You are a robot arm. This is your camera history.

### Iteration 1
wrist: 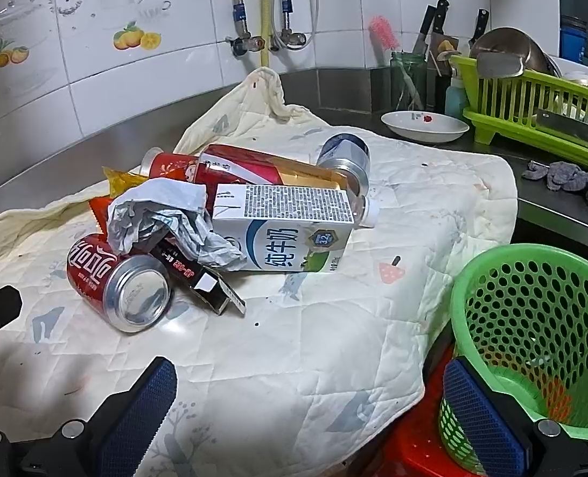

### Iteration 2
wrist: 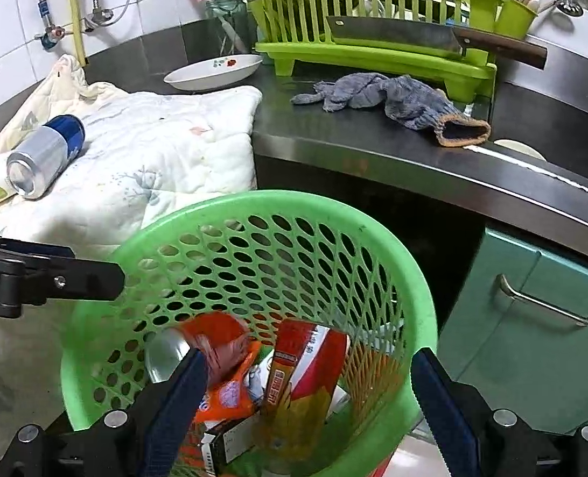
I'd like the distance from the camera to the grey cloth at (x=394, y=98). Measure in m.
0.318 m
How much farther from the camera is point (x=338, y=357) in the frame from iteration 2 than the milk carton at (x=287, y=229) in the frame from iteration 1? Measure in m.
0.057 m
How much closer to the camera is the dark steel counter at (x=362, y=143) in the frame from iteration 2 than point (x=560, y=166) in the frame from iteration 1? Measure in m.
0.101 m
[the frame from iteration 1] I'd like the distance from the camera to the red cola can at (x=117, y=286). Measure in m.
0.219 m
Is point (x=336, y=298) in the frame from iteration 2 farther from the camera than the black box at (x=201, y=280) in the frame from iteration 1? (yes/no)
yes
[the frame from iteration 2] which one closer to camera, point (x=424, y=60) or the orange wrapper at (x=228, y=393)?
the orange wrapper at (x=228, y=393)
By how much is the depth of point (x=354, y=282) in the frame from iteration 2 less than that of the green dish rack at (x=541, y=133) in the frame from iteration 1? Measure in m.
0.175 m
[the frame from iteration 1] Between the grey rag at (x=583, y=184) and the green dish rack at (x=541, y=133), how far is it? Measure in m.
0.148 m
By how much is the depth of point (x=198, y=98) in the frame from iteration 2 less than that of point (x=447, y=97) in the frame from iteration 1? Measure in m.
0.237 m
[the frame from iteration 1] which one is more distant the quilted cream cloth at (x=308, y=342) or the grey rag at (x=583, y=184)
the grey rag
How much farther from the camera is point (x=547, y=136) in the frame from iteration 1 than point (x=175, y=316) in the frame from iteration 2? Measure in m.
0.138 m
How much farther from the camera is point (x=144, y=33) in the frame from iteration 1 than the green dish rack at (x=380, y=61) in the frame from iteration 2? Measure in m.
0.070 m
